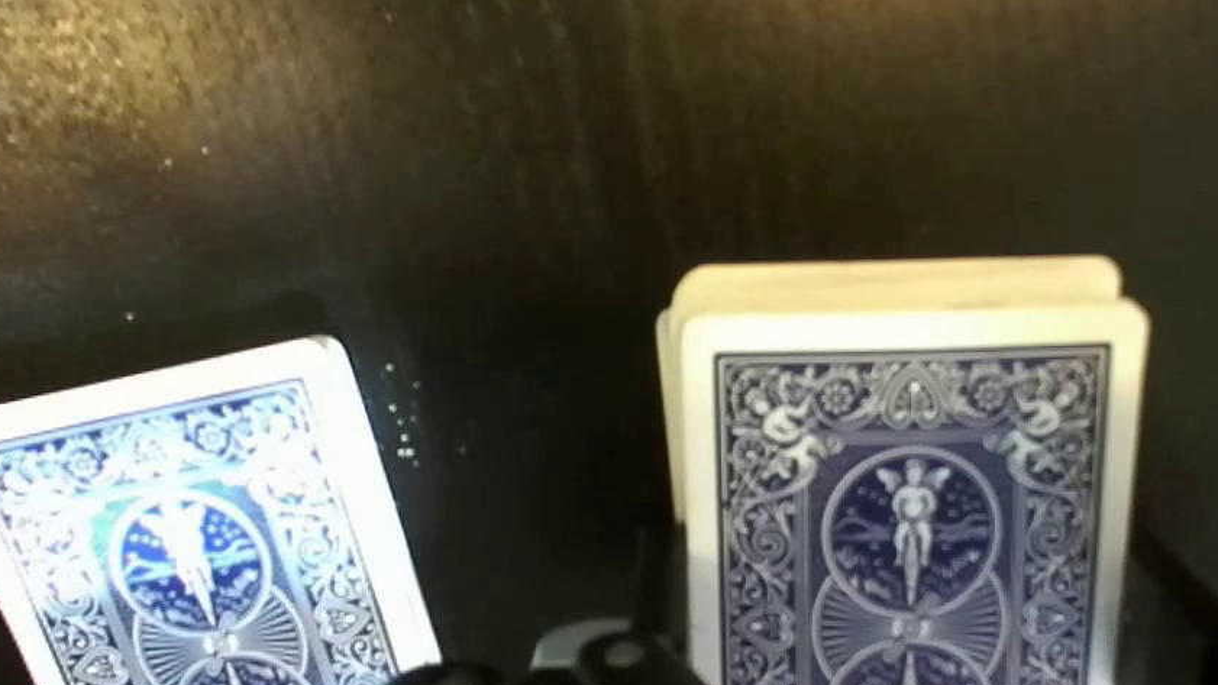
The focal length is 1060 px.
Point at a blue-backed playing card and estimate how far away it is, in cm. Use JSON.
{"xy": [173, 503], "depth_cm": 16.5}
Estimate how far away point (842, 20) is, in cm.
14.8
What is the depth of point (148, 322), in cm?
15.9
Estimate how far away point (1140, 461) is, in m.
0.165
